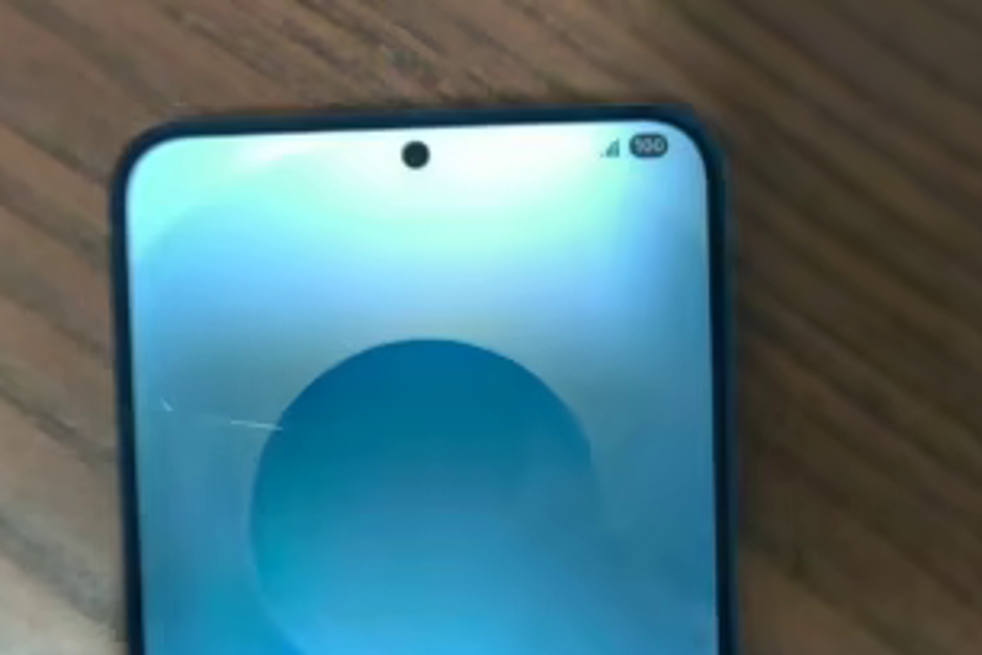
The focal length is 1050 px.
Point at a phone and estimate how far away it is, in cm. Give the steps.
Location: (425, 284)
Edges: (130, 589), (730, 577)
Size in the image = √((730 − 130)² + (589 − 577)²) = 600 px
Actual size ≈ 7.4 cm
Distance = focal length × actual size / size in the image = 1050 × 7.4 / 600 = 12.9 cm
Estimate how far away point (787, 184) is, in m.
0.14
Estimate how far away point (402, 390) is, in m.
0.13
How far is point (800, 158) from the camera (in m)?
0.14
